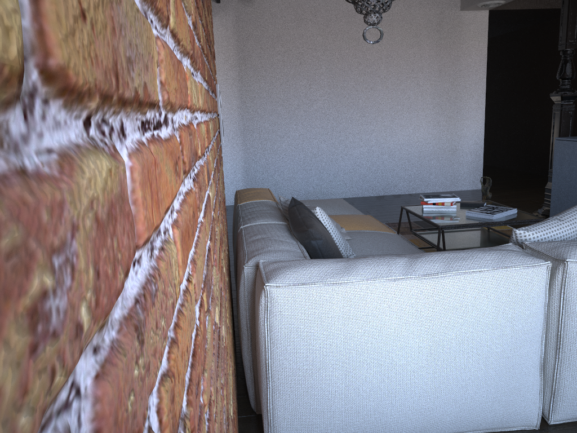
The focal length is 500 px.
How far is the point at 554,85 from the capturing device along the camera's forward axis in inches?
305

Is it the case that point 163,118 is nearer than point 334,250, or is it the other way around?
point 163,118

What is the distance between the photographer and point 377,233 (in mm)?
3273

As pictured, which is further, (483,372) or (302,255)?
(302,255)

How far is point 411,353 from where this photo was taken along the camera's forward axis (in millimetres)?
1689

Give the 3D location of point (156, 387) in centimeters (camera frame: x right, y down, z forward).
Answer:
(-7, 9, 26)

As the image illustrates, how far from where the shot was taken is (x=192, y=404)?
0.38m

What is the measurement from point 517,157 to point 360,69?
3936 mm

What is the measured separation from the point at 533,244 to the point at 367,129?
5040mm

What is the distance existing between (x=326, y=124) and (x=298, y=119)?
39cm

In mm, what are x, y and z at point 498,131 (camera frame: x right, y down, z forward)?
(3977, -1675, 9444)

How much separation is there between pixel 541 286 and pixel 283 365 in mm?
940

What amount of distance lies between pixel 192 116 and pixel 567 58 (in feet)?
17.7

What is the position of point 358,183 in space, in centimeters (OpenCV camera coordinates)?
(97, -50, 695)

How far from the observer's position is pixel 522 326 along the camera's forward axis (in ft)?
5.73

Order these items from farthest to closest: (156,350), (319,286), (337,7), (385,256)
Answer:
1. (337,7)
2. (385,256)
3. (319,286)
4. (156,350)

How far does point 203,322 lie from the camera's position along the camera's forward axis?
1.79 ft

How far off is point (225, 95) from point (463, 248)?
4.03 metres

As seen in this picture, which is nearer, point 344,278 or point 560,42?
point 344,278

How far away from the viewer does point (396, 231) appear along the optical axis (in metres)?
4.91

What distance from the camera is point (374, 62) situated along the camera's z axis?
6637 mm

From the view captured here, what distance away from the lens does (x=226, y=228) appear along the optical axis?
7.72 ft

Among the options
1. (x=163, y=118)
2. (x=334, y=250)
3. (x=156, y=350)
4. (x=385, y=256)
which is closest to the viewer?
(x=156, y=350)
